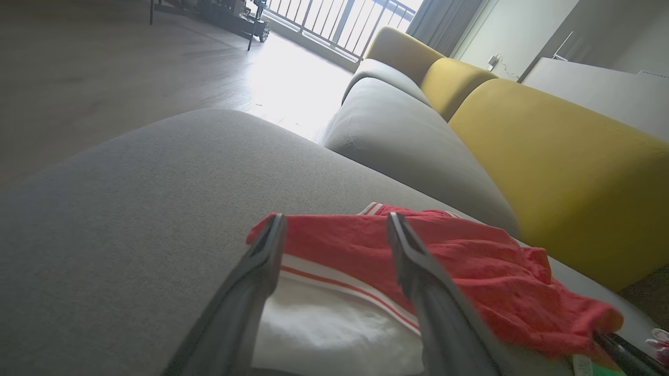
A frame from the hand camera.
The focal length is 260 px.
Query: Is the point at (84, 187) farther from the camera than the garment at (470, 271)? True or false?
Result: False
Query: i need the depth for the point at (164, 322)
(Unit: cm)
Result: 15.3 centimeters
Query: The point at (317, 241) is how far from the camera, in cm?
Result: 21.4 centimeters
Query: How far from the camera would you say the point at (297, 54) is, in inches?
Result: 113.7 inches
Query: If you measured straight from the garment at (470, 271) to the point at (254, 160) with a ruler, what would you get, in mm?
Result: 274 millimeters
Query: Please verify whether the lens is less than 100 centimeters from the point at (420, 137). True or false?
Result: True
